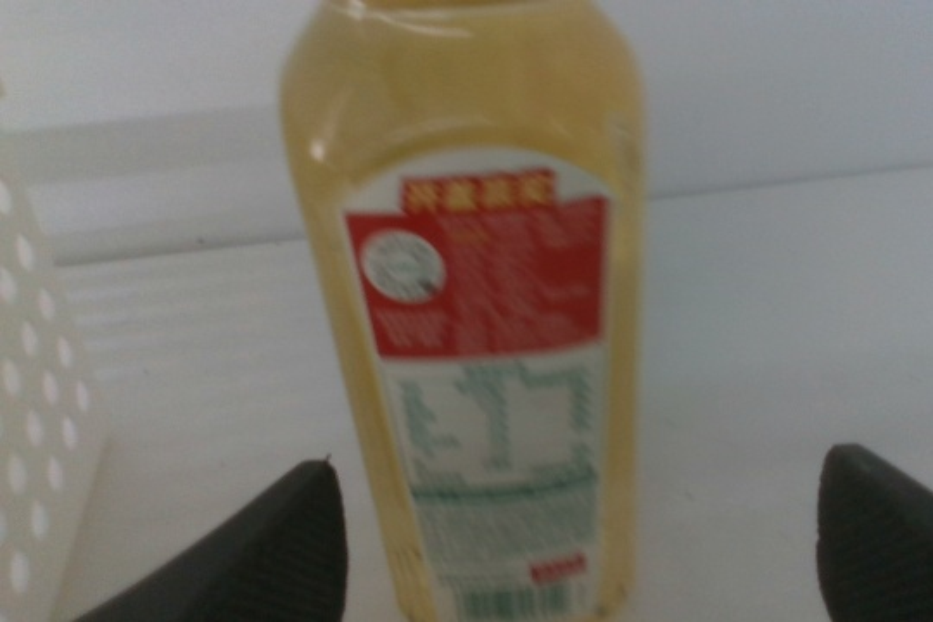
- The gripper should point straight at the juice bottle at (484, 311). How far must it move in each in-plane direction?
- 1.5 centimeters to the left / 2.5 centimeters up.
- With 1 centimeter more along my pointing direction, would I still be short of the juice bottle at (484, 311)?
- Yep.
